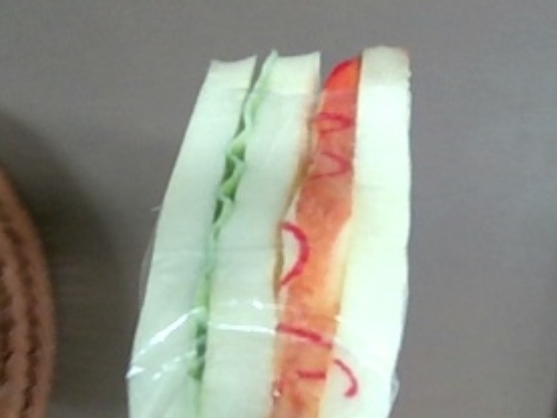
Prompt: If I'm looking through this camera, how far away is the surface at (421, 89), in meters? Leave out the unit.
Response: 0.450

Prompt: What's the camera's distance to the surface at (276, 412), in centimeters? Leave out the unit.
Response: 12.8

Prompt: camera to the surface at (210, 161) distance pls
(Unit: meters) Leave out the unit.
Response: 0.163

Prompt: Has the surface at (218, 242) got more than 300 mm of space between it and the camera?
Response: No

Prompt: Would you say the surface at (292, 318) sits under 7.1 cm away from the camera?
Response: No

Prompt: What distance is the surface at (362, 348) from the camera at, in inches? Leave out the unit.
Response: 5.3

